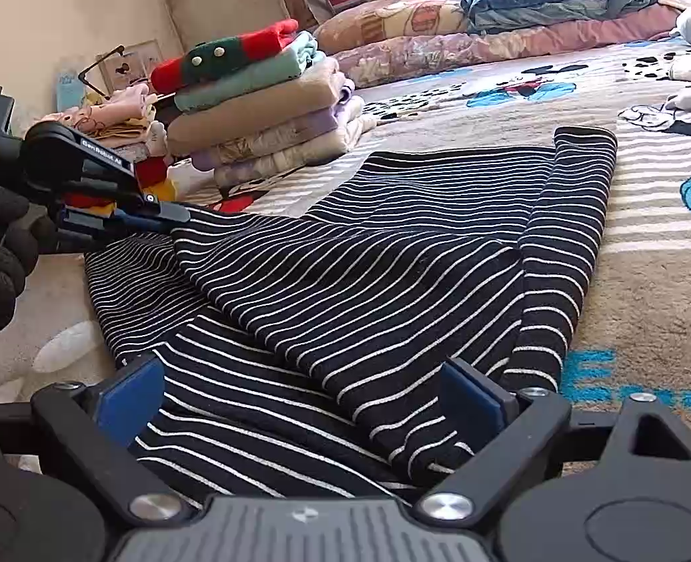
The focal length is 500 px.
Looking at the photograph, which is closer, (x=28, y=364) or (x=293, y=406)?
(x=293, y=406)

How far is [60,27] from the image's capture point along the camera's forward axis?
5.676 feet

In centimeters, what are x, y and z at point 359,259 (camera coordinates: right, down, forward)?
(0.8, -1.2, 27.9)

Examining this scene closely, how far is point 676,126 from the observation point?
373mm

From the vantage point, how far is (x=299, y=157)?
658mm

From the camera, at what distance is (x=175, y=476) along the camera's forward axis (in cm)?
17.7

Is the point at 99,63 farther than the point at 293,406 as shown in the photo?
Yes

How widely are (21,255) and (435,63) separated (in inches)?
50.25

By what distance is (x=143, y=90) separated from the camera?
27.81 inches

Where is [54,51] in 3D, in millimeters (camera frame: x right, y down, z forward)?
(-1256, -991, 1724)

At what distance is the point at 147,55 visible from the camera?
7.061ft

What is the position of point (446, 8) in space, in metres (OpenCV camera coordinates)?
(0.321, -0.810, 1.317)

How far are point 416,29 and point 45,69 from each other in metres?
1.541

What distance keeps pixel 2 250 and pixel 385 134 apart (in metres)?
0.534

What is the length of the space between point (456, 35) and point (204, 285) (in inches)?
48.94

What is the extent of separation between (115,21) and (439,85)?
1.791 meters

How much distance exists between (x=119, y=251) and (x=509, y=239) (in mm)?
411

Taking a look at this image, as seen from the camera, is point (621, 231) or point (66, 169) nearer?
point (621, 231)

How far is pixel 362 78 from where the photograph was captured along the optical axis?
4.717 ft

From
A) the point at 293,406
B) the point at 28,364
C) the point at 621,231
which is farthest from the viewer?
the point at 28,364

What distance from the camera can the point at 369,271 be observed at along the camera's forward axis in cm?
27.0

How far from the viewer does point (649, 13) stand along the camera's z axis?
94.3 cm

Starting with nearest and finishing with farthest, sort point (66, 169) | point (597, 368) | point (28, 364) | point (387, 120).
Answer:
point (597, 368), point (66, 169), point (28, 364), point (387, 120)
